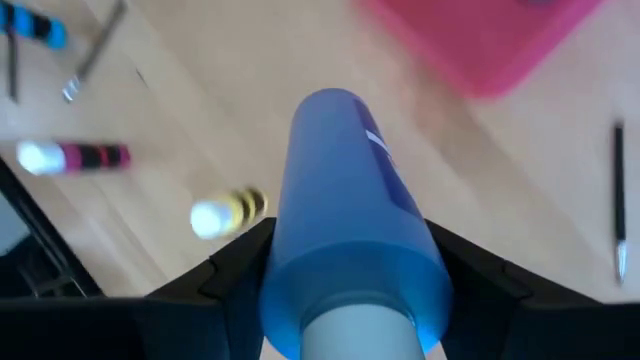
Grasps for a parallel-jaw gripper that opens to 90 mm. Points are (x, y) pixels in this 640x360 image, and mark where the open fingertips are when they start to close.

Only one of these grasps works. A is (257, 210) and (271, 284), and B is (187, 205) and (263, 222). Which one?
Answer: B

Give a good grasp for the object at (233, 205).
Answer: [[214, 185], [235, 242]]

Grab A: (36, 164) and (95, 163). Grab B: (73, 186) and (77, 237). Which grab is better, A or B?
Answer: A

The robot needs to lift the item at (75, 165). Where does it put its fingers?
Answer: [[63, 131], [68, 183]]

